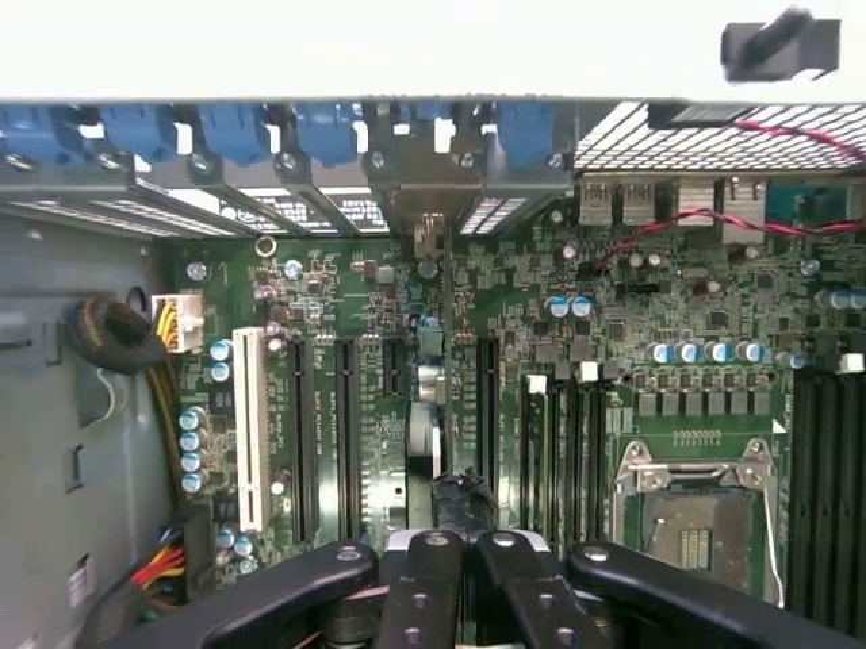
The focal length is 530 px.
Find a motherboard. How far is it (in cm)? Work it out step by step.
Position in the image: (614, 392)
Endpoints: (181, 377), (793, 400)
Size in pixels = sqrt((793 - 181)^2 + (400 - 377)^2) = 612 px
True size ≈ 27.4 cm
Depth = focal length * true size / size in pixels = 530 * 27.4 / 612 = 23.7 cm
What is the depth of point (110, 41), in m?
0.080
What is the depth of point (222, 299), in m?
0.231
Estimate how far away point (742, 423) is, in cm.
24.0
